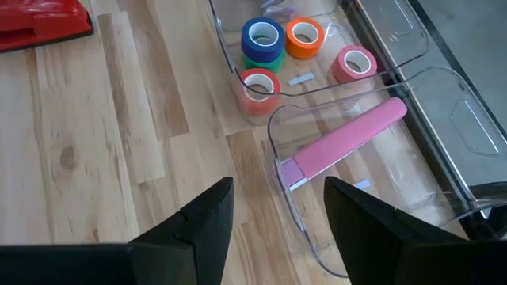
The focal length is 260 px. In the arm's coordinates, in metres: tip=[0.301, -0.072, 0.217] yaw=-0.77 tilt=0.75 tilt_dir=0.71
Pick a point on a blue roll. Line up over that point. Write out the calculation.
Blue roll: pixel (263, 30)
Where the gripper would land: (249, 226)
Offset right in the image ≈ 0.014 m
Offset up in the image ≈ 0.263 m
Image right, in the arm's axes = (cos(yaw), sin(yaw)) = (cos(-0.77), sin(-0.77)) = (0.718, -0.696)
Image up, in the arm's axes = (-sin(yaw), cos(yaw)) = (0.696, 0.718)
Move = offset right × image right + offset up × image up = 0.014 × (0.718, -0.696) + 0.263 × (0.696, 0.718) = (0.193, 0.179) m
New position = tip + move = (0.301, -0.072) + (0.193, 0.179) = (0.494, 0.107) m
Length of the move = √(0.193² + 0.179²) = 0.263 m
Lined up to begin with (within 0.02 m)? 0.263 ≥ 0.02, so no
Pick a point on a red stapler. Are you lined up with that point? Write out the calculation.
Red stapler: pixel (40, 22)
Where the gripper would land: (249, 226)
Offset right in the image ≈ -0.285 m
Offset up in the image ≈ 0.253 m
Image right, in the arm's axes = (cos(yaw), sin(yaw)) = (cos(-0.77), sin(-0.77)) = (0.718, -0.696)
Image up, in the arm's axes = (-sin(yaw), cos(yaw)) = (0.696, 0.718)
Move = offset right × image right + offset up × image up = -0.285 × (0.718, -0.696) + 0.253 × (0.696, 0.718) = (-0.029, 0.380) m
New position = tip + move = (0.301, -0.072) + (-0.029, 0.380) = (0.272, 0.308) m
Length of the move = √((-0.029)² + 0.380²) = 0.381 m
Lined up (within 0.02 m)? 0.381 ≥ 0.02, so no
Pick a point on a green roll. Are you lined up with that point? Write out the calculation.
Green roll: pixel (273, 66)
Where the gripper would land: (249, 226)
Offset right in the image ≈ 0.031 m
Offset up in the image ≈ 0.224 m
Image right, in the arm's axes = (cos(yaw), sin(yaw)) = (cos(-0.77), sin(-0.77)) = (0.718, -0.696)
Image up, in the arm's axes = (-sin(yaw), cos(yaw)) = (0.696, 0.718)
Move = offset right × image right + offset up × image up = 0.031 × (0.718, -0.696) + 0.224 × (0.696, 0.718) = (0.178, 0.139) m
New position = tip + move = (0.301, -0.072) + (0.178, 0.139) = (0.479, 0.067) m
Length of the move = √(0.178² + 0.139²) = 0.226 m
Lined up (within 0.02 m)? 0.226 ≥ 0.02, so no
